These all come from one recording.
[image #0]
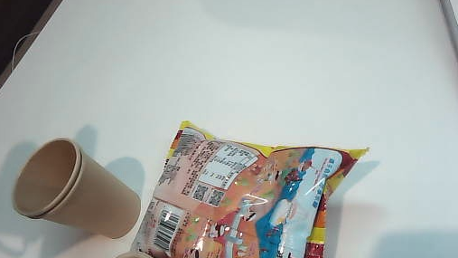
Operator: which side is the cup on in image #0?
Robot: left
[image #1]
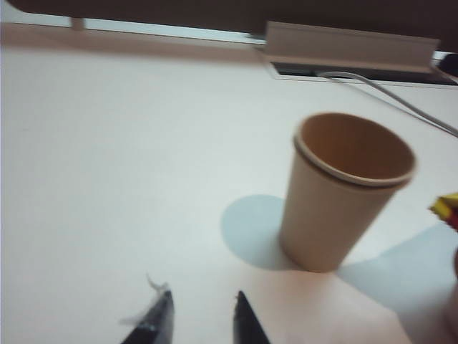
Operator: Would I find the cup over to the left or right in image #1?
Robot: right
